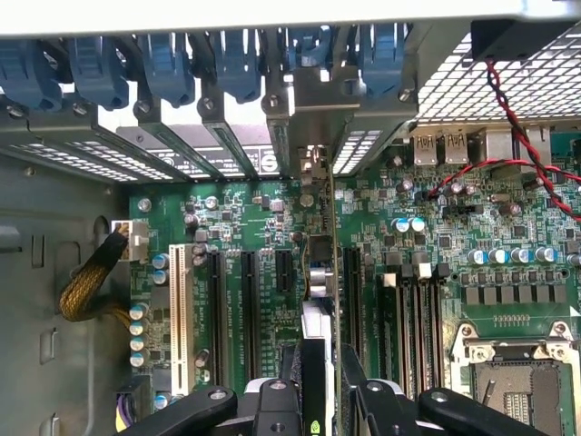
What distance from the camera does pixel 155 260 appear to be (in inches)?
8.42

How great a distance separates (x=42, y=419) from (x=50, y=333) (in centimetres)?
3.5

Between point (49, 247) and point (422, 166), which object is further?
point (422, 166)

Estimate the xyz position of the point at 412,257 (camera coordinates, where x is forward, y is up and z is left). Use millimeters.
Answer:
(216, -21, -74)

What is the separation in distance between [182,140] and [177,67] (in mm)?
40

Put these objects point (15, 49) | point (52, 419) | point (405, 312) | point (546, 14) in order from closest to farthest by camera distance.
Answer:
point (546, 14), point (15, 49), point (52, 419), point (405, 312)

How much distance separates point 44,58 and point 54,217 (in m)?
0.087

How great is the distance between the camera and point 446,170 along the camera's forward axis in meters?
0.217

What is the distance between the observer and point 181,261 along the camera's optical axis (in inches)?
8.10

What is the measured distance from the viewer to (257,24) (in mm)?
71

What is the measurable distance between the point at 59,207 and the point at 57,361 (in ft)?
0.235

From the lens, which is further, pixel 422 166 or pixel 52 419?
pixel 422 166

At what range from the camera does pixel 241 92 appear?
0.338 ft

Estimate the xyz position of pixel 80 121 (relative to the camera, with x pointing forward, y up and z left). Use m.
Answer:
(0.112, 0.032, 0.066)

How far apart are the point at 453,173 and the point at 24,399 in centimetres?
24.2

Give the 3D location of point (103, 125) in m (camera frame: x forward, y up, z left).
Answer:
(0.116, 0.032, 0.061)

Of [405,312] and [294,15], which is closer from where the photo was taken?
[294,15]

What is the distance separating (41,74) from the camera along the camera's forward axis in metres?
0.101

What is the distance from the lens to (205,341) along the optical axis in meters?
0.215

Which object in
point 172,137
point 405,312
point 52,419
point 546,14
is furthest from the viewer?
point 405,312

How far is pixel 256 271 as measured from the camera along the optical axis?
8.55 inches

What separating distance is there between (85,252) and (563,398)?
0.937 ft

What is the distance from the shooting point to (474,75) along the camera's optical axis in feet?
0.432
